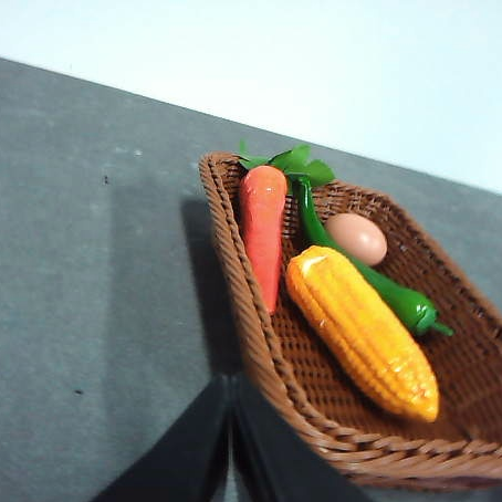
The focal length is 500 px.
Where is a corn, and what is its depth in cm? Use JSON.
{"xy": [363, 331], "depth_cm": 29.5}
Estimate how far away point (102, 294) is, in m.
0.325
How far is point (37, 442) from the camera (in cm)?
22.8
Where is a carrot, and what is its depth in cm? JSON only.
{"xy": [262, 226], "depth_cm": 36.6}
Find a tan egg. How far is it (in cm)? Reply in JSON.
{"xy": [356, 237], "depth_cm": 42.1}
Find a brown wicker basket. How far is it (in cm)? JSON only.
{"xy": [488, 364], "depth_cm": 32.5}
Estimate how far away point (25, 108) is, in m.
0.527
